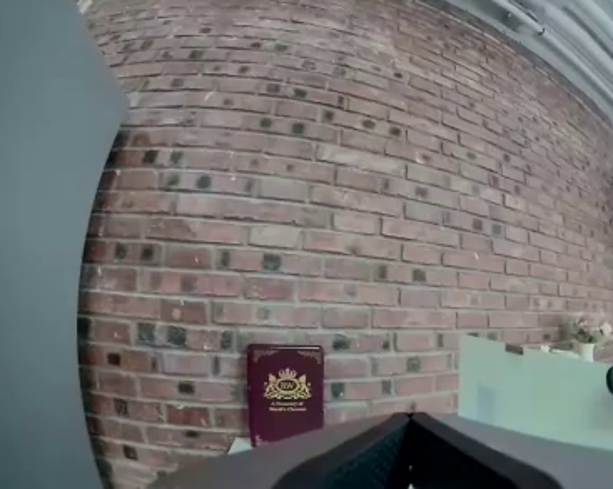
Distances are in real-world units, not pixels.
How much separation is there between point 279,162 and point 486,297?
2.214 feet

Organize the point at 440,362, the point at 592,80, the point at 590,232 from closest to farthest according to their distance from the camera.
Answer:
1. the point at 440,362
2. the point at 590,232
3. the point at 592,80

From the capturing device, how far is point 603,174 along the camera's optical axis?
0.733 metres

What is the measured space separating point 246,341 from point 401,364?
14.58 inches

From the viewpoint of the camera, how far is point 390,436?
0.248 ft

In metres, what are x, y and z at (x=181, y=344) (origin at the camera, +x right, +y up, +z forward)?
(-0.287, -0.206, 0.549)

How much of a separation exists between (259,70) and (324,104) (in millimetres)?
218

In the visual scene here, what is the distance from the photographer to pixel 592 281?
0.597 m

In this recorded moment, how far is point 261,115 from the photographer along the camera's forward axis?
0.673 meters

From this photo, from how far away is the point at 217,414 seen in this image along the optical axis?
0.514 metres

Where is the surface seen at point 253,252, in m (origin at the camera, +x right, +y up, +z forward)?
(-0.120, -0.018, 0.595)

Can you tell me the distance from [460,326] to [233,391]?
1.942 feet

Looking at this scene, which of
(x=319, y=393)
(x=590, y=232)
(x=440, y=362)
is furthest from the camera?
(x=590, y=232)

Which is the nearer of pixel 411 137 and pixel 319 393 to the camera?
pixel 319 393

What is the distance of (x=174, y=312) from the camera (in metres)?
0.564

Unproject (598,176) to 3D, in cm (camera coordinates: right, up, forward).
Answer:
(144.0, 46.0, 72.6)

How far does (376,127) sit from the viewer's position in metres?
0.678

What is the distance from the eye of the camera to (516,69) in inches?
32.18

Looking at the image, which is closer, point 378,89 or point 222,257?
point 222,257

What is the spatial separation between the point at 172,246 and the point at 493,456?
2.164ft

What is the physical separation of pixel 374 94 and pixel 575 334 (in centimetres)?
105.5

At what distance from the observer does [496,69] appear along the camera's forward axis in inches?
31.38

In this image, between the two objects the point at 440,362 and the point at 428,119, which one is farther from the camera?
the point at 428,119
